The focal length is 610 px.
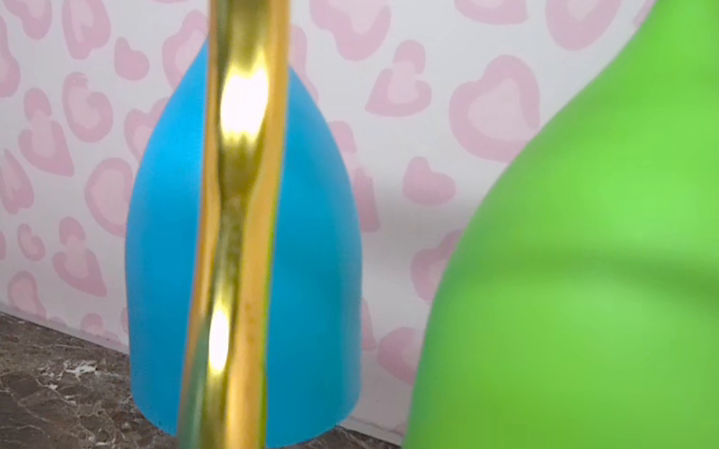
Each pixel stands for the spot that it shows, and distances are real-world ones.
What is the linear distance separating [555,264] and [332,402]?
0.290ft

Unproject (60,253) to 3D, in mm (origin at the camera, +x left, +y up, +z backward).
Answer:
(310, -27, -580)

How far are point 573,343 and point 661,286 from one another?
0.053 ft

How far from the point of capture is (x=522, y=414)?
124mm

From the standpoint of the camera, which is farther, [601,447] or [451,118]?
[451,118]

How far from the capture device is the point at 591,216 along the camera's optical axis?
0.408 ft

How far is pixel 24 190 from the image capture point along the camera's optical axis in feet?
1.884

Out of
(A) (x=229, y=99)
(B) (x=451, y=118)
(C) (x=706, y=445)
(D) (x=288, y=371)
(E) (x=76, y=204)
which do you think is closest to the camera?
(A) (x=229, y=99)

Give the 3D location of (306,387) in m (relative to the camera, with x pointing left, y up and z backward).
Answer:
(0.016, -0.046, -0.176)

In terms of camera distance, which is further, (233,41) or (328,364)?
(328,364)

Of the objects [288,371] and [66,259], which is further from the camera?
[66,259]

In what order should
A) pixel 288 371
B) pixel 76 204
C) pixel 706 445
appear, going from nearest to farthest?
pixel 706 445 → pixel 288 371 → pixel 76 204

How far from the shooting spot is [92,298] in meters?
0.581

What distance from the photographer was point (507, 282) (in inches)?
5.16

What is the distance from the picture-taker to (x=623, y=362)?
115mm

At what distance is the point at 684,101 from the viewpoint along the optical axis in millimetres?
128

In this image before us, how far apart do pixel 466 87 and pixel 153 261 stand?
31.3cm

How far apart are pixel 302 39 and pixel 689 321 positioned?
0.388m

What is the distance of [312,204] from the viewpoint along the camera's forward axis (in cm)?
17.0

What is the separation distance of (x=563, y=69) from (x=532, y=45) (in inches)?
0.93

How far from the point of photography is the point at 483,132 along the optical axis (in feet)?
1.447

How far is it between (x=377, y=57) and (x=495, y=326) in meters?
0.343

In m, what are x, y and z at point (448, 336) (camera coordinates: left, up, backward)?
(-0.019, -0.025, -0.143)
